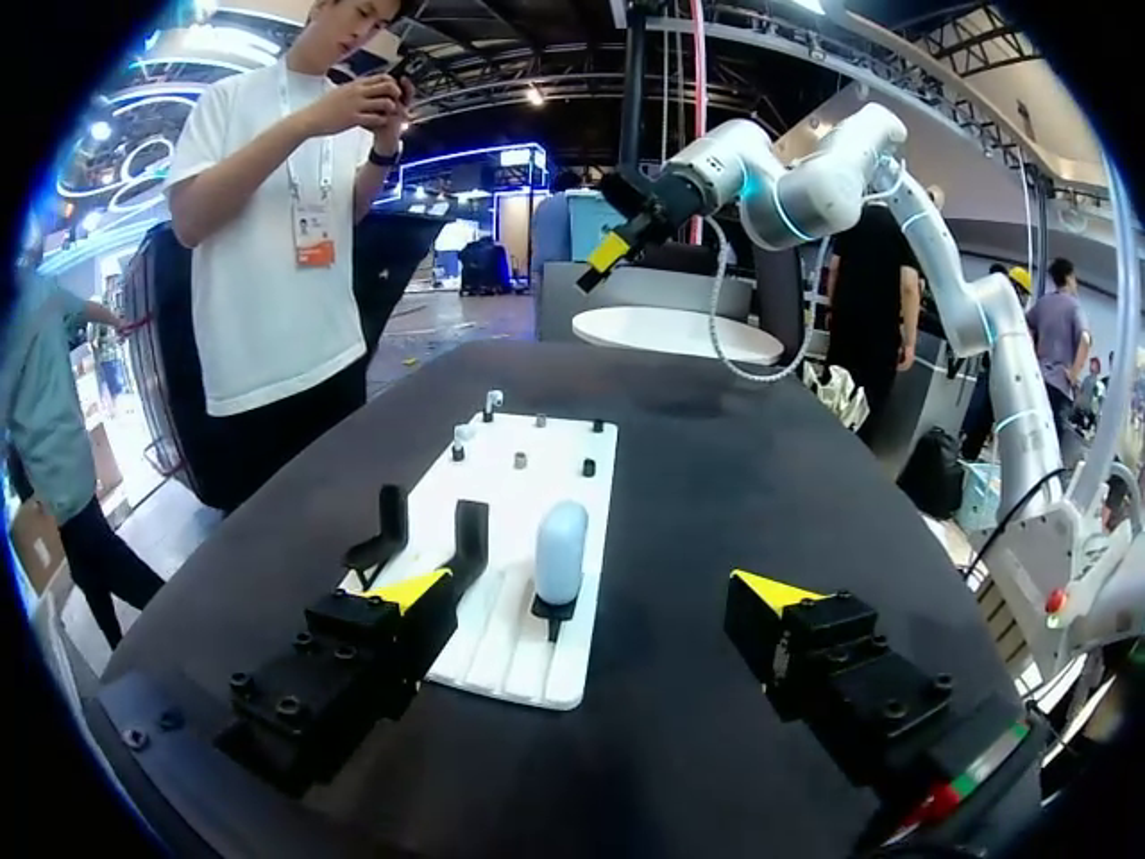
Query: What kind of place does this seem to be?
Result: An indoor exhibition hall
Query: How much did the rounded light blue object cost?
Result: I can't tell from the photo.
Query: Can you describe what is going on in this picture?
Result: A gripper with two black and yellow jaws is over a dark table that holds a white board with small parts and a rounded light blue object on it. A white and silver robot arm reaches in from the right, and a man in a white T-shirt stands on the left looking at a phone. Other people and lit-up booths can be seen in the background.
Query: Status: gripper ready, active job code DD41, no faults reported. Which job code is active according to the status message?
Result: DD41
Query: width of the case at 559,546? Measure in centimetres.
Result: 2.3 cm
